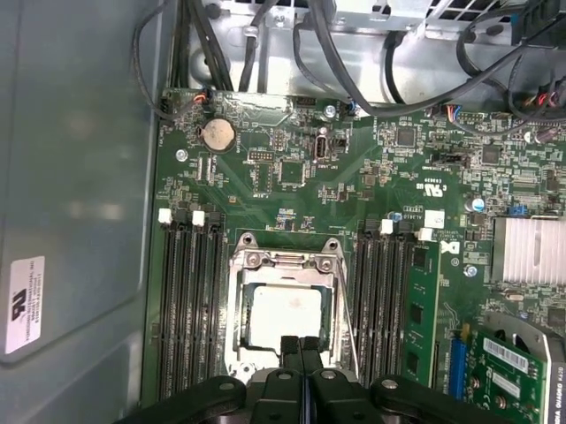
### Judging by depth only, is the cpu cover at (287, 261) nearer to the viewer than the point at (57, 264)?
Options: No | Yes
No

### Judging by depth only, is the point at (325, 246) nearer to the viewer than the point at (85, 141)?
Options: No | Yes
No

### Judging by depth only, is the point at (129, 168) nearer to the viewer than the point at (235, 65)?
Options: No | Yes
Yes

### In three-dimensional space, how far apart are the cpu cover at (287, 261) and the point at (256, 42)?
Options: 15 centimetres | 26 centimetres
15 centimetres

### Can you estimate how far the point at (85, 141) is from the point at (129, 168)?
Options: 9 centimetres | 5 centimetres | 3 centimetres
5 centimetres

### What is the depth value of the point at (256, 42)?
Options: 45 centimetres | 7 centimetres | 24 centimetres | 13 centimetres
24 centimetres

